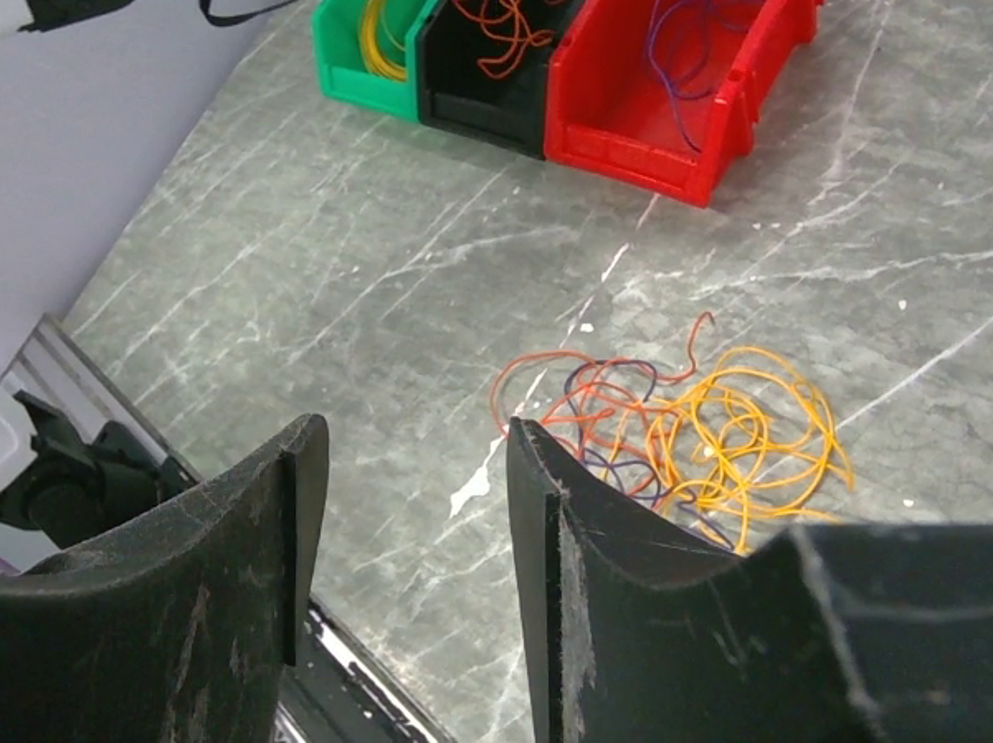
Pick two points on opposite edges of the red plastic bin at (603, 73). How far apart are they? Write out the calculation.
True size: about 13.2 cm
Edges: (576, 20), (773, 82)
Apparent size = sqrt((773 - 576)^2 + (82 - 20)^2) = 207 px
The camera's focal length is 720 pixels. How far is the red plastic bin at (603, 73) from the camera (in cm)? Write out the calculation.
Distance = focal length * true size / apparent size = 720 * 13.2 / 207 = 45.9 cm
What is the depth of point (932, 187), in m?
0.405
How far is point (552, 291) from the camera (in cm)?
49.4
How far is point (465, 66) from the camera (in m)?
0.563
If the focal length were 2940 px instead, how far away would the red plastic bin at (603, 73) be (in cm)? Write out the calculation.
Distance = focal length * true size / apparent size = 2940 * 13.2 / 207 = 187.5 cm
